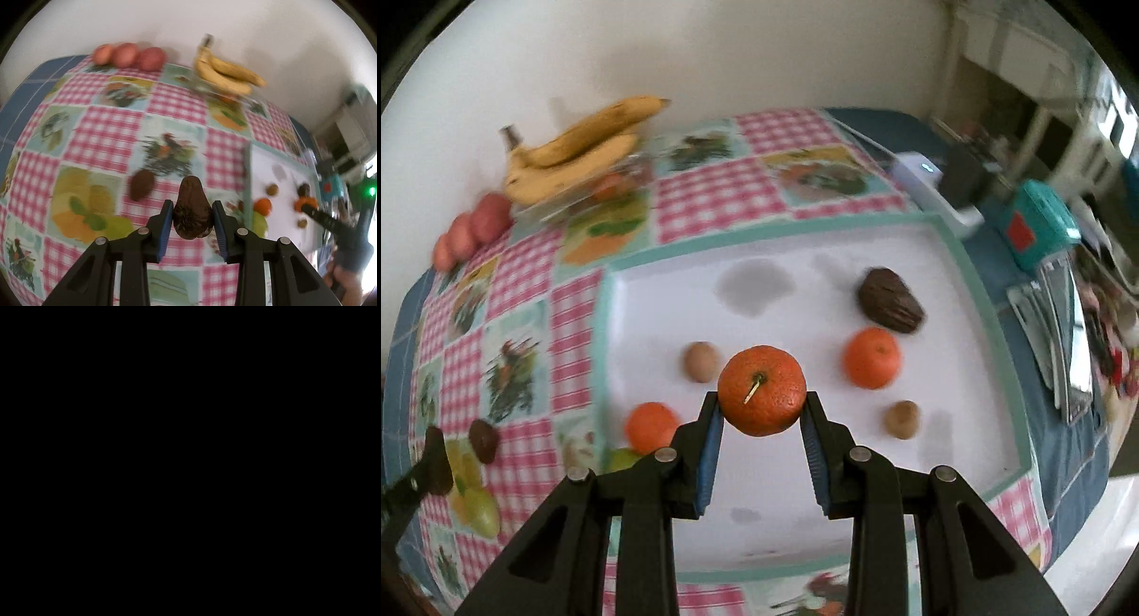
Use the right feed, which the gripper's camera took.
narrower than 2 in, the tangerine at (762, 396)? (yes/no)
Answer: Yes
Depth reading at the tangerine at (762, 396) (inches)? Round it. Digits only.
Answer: 4
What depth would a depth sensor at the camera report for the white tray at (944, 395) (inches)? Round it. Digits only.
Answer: 7
